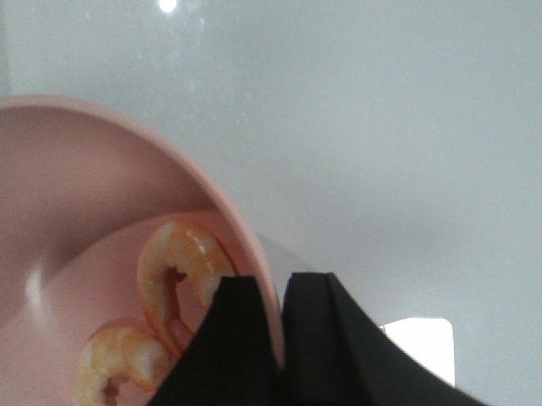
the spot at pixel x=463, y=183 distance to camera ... 0.170 metres
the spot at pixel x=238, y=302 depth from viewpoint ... 0.097 metres
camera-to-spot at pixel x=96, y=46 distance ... 0.186 metres
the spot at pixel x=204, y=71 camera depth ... 0.180 metres
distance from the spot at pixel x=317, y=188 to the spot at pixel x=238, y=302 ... 0.089 metres
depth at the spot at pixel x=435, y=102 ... 0.172 metres
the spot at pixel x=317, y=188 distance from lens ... 0.177 metres
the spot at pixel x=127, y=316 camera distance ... 0.159 metres
